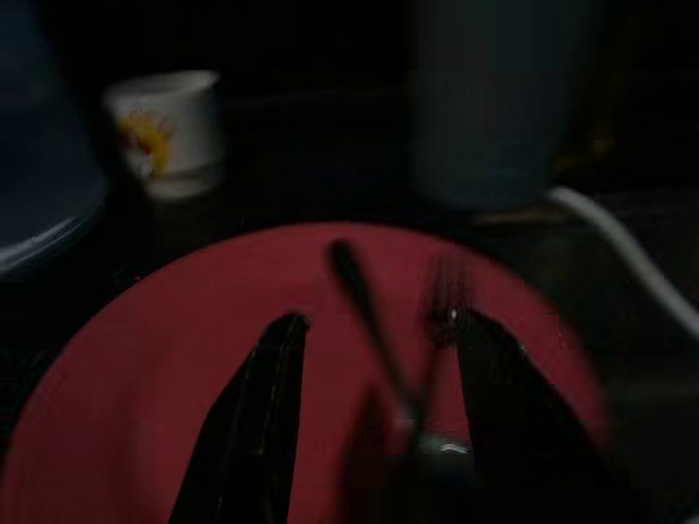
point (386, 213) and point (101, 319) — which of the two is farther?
point (386, 213)

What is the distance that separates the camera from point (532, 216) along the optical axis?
0.35 metres

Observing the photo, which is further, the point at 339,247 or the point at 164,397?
the point at 339,247

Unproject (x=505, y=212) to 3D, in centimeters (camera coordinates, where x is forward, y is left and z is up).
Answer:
(34.7, -12.0, 3.7)

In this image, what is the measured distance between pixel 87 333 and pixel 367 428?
0.14 meters

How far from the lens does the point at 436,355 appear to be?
0.20 metres

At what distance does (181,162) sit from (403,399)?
0.877 ft

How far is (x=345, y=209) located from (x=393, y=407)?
0.645 ft

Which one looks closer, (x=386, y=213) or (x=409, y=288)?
(x=409, y=288)

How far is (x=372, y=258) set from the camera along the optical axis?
0.861 ft

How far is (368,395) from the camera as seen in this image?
18.9cm

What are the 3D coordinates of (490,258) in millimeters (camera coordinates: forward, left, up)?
(303, -94, 0)

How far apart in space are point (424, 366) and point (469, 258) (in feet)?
0.25

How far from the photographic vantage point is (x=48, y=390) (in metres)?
0.18

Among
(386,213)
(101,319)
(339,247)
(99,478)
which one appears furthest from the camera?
(386,213)

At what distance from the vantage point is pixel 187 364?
208 millimetres

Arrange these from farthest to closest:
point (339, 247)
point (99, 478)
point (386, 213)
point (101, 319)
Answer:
point (386, 213) > point (339, 247) > point (101, 319) > point (99, 478)

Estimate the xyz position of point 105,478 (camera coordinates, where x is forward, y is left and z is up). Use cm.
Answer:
(15.5, 8.8, -7.8)

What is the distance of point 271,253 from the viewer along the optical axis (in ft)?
0.88

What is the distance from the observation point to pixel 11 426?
18.5 cm

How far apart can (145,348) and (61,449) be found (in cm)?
5.8

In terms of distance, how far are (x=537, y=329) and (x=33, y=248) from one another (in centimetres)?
31.1

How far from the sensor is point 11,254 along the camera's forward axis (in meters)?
0.28
